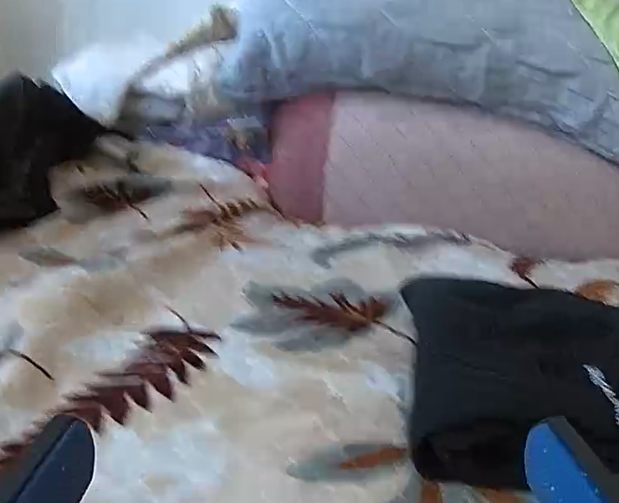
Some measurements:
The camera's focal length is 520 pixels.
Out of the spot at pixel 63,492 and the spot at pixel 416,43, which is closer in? Checking the spot at pixel 63,492 against the spot at pixel 416,43, the one with less depth is the spot at pixel 63,492.
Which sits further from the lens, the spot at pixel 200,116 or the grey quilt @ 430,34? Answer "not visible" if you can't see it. As for the grey quilt @ 430,34 and the spot at pixel 200,116, the farther away is the spot at pixel 200,116.
